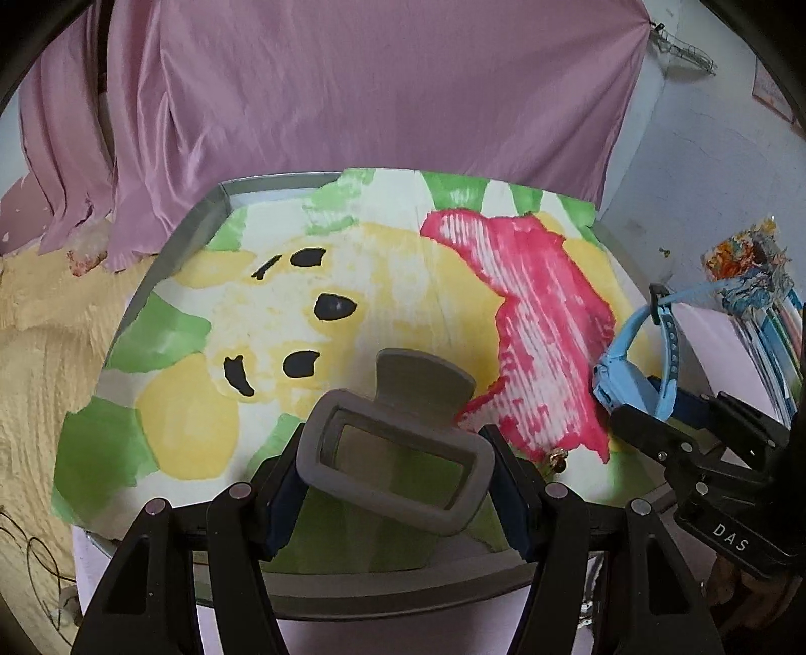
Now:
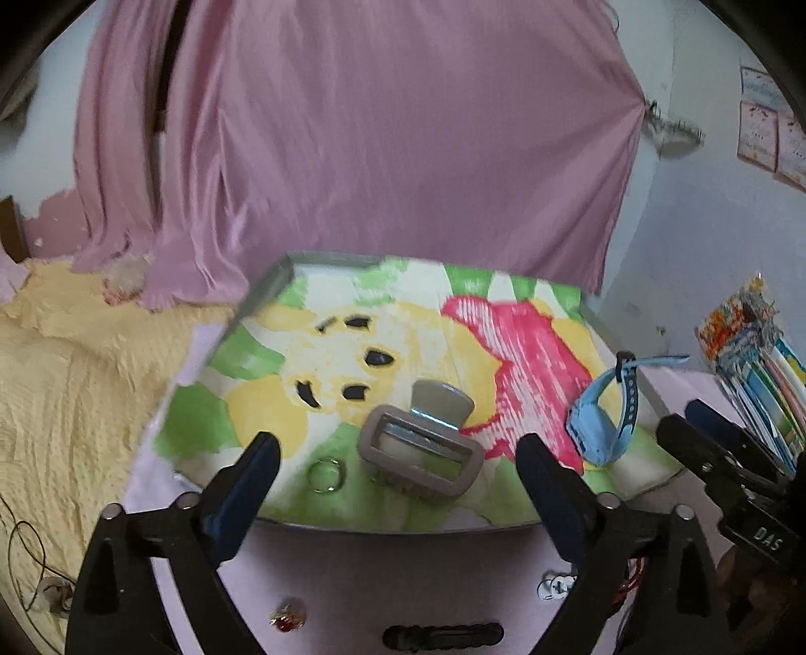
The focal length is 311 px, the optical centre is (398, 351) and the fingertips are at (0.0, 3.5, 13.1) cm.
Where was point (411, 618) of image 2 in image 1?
out of view
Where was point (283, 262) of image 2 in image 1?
[213, 196]
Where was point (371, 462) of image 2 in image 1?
[318, 489]
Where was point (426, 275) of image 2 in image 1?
[398, 187]
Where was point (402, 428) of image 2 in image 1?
[365, 423]
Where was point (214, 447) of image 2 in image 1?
[129, 478]
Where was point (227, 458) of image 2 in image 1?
[148, 490]
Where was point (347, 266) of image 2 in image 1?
[297, 188]
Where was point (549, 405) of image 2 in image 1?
[567, 359]
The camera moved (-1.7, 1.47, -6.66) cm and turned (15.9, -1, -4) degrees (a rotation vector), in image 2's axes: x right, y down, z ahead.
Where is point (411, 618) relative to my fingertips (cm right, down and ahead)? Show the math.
In image 1: out of view, so can't triangulate
Depth by eye ≈ 10.3 cm
Right of the camera ≈ 0.6 cm
Down from the camera ≈ 12.3 cm
From the fingertips = (right, down, depth) - fingertips = (0.6, 12.3, 10.3) - (0.0, 3.5, 13.1) = (0.6, 8.8, -2.8) cm
Between the fingers? no
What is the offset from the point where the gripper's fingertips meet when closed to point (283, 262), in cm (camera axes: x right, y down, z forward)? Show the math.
In image 1: (213, 196)
Lens distortion: too large to triangulate
Depth by eye ≈ 27.6 cm
Right of the camera ≈ -11.1 cm
Down from the camera ≈ -8.6 cm
From the fingertips = (right, down, depth) - fingertips = (-11.1, -8.6, 27.6) - (0.0, 3.5, 13.1) = (-11.1, -12.1, 14.5) cm
Between the fingers? no
